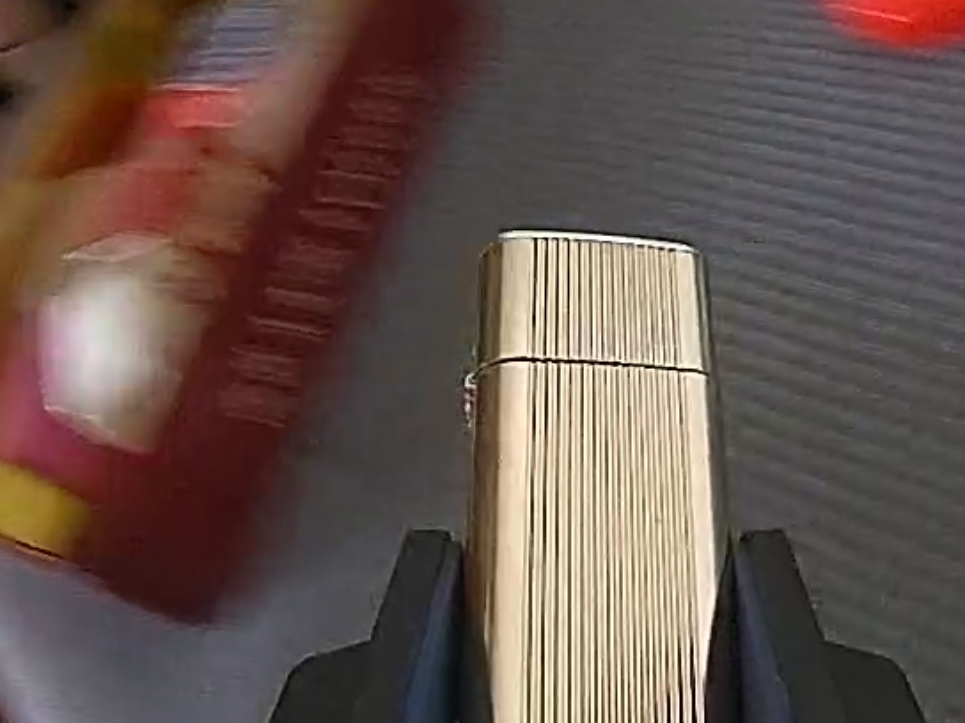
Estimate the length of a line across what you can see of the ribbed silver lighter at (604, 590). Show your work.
Actual size ≈ 2.5 cm
Opposite edges: (468, 589), (720, 591)
Size in pixels = √((720 - 468)² + (591 - 589)²) = 252 px
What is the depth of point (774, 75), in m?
0.304
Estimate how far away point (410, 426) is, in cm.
30.1
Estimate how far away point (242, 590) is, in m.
0.299
